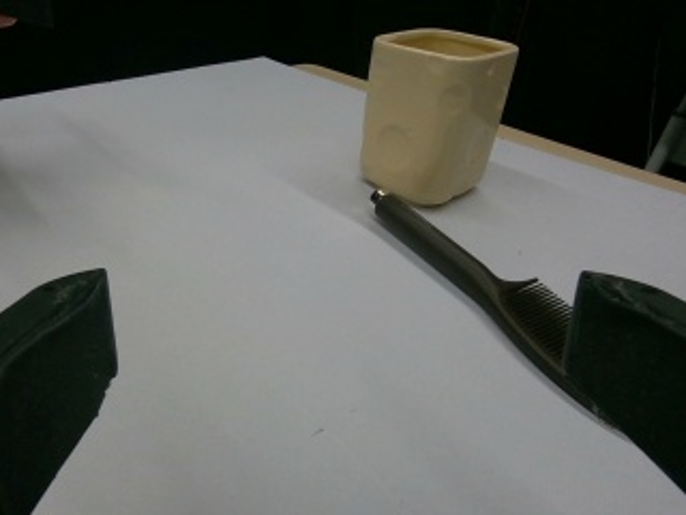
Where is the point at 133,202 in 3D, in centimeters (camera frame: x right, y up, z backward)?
(-15.6, 4.1, -33.4)

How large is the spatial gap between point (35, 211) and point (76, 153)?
100 millimetres

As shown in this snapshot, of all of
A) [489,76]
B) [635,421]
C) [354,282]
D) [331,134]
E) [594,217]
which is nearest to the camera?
[635,421]

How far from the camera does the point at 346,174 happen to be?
0.40 metres

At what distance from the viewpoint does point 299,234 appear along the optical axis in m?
0.32

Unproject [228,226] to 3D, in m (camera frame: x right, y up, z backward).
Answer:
(-0.081, 0.022, -0.320)

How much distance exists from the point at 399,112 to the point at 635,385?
278 millimetres

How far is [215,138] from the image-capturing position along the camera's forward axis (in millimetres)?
442

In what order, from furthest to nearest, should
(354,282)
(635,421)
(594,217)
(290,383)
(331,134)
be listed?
(331,134)
(594,217)
(354,282)
(290,383)
(635,421)

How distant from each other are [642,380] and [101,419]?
0.20 metres

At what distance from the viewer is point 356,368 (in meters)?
0.23

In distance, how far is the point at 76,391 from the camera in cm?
6.9

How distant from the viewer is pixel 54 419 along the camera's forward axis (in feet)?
0.21

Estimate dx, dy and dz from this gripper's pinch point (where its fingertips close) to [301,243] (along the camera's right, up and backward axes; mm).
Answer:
(-27, 18, -198)

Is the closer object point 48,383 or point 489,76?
point 48,383

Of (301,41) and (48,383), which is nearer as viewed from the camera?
(48,383)

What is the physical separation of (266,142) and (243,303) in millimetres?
228

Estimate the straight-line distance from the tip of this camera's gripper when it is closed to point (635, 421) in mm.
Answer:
62

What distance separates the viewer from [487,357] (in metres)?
0.24

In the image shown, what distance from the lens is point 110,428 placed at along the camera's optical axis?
7.40 inches

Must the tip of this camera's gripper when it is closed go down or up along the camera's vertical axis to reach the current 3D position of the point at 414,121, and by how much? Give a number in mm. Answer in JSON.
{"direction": "up", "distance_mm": 101}

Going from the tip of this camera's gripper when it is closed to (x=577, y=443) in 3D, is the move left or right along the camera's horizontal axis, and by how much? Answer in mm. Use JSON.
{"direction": "right", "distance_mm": 102}

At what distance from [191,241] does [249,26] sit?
4.062ft

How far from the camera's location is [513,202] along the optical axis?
0.38 m

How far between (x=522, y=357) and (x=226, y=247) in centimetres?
18.5

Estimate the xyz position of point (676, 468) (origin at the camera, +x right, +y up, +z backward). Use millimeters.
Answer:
(49, -31, -73)
